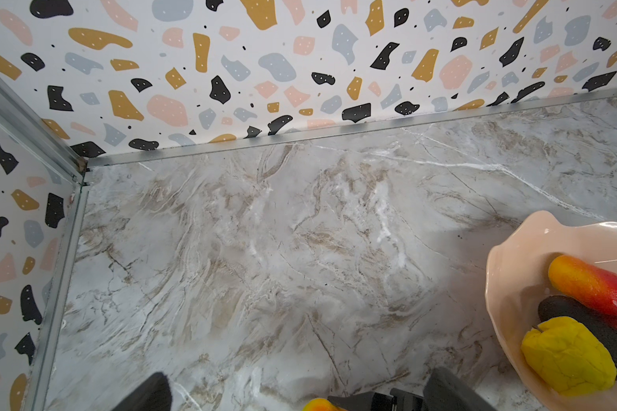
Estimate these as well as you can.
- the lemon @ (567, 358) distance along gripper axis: 0.120m
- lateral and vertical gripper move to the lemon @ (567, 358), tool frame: Right: 0.272m / down: 0.134m
